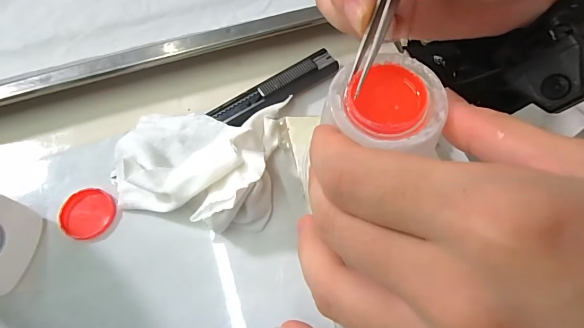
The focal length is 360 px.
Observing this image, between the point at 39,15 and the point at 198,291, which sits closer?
the point at 198,291

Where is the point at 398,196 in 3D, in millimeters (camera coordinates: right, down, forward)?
(24, 8, 83)

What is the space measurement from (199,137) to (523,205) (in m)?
0.153

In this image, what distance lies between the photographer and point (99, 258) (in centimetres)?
17.3

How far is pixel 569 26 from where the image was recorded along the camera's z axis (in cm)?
17.9

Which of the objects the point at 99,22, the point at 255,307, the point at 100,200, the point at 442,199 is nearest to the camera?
the point at 442,199

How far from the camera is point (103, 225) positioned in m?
0.179

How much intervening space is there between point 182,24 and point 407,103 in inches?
6.90

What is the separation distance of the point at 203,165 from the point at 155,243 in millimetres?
46

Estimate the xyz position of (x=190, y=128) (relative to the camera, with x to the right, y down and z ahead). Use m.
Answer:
(-0.054, -0.019, 0.191)

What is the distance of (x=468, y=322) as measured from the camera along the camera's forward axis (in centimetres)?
7.2

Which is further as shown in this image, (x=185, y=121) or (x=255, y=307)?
(x=185, y=121)

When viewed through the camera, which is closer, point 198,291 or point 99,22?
point 198,291

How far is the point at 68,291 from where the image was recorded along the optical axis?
167 millimetres

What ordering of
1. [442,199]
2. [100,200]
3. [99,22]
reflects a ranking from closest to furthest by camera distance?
[442,199] → [100,200] → [99,22]

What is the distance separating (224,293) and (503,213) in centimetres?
12.6

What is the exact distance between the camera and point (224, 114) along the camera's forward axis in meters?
0.197

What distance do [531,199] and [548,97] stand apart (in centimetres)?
13.9

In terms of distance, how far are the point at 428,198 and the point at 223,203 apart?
9.9 cm

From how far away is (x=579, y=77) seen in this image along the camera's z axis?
166 millimetres

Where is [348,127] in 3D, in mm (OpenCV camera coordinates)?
(19, -12, 120)

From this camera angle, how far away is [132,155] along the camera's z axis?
0.181 meters

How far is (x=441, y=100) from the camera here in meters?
0.121
